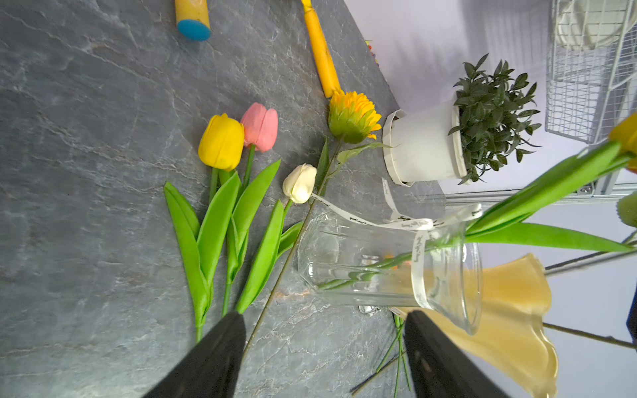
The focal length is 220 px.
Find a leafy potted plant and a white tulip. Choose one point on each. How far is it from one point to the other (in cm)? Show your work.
Leafy potted plant: pixel (456, 140), depth ≈ 36.9 cm
White tulip: pixel (299, 181), depth ≈ 25.0 cm
Difference across the image ≈ 25.7 cm
Depth difference = 36.9 - 25.0 = 11.9 cm
Total distance = √(difference across the image² + depth difference²) = √(25.7² + 11.9²) = 28.3 cm
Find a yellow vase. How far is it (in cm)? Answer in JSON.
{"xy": [509, 342], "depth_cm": 23.2}
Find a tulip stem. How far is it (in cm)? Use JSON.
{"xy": [250, 155], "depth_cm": 22.4}
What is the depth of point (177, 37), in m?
0.194
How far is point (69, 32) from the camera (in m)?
0.147
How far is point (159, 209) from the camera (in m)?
0.178
